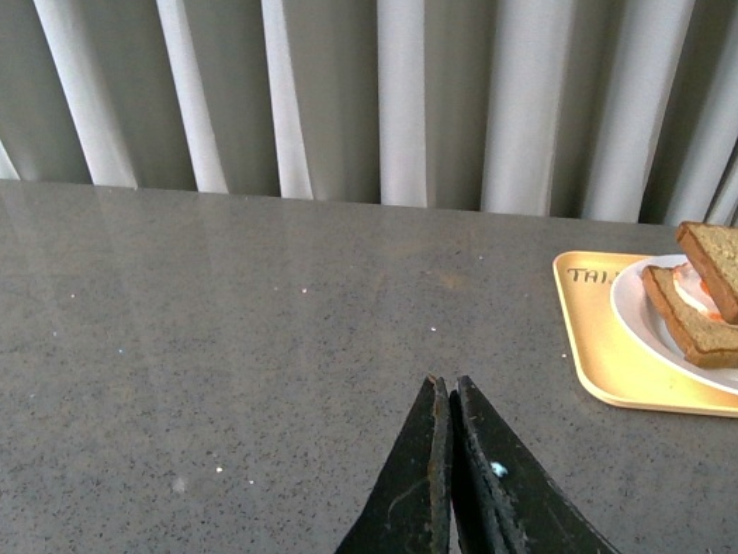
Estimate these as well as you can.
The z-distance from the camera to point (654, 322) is 48.2 centimetres.
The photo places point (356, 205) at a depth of 73.5 centimetres.
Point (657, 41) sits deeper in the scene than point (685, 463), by 17.1 centimetres.
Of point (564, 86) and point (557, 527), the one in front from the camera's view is point (557, 527).
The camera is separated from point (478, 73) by 64.8 centimetres.
